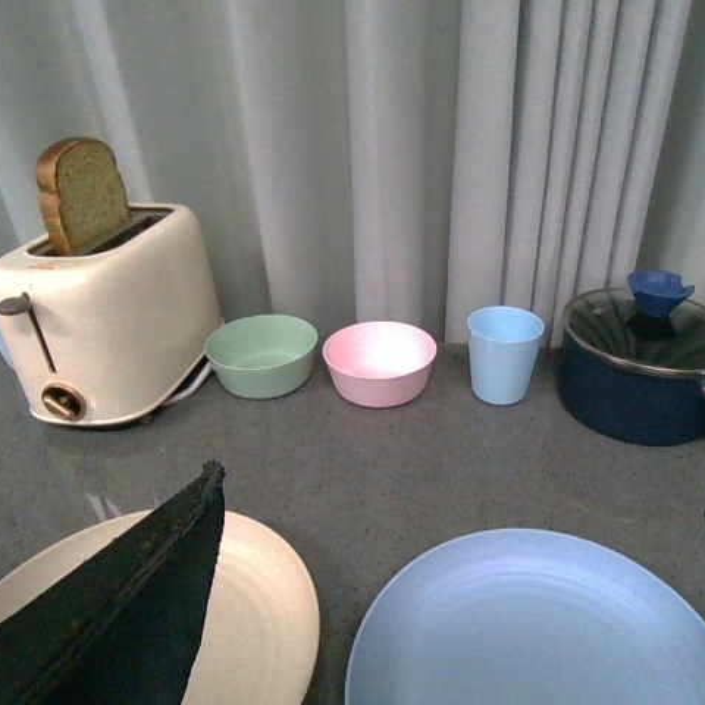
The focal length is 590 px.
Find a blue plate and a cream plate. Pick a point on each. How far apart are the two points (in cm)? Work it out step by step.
Blue plate: pixel (545, 633), depth ≈ 37.6 cm
Cream plate: pixel (259, 602), depth ≈ 38.7 cm
Gap in the image plane ≈ 18.9 cm
Depth gap = 38.7 - 37.6 = 1.1 cm
Distance = sqrt(gap in the image plane^2 + depth gap^2) = sqrt(18.9^2 + 1.1^2) = 18.9 cm
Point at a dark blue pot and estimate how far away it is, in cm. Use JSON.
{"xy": [645, 381], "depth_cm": 51.2}
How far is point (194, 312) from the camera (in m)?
0.635
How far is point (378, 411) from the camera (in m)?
0.595
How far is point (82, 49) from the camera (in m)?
0.594
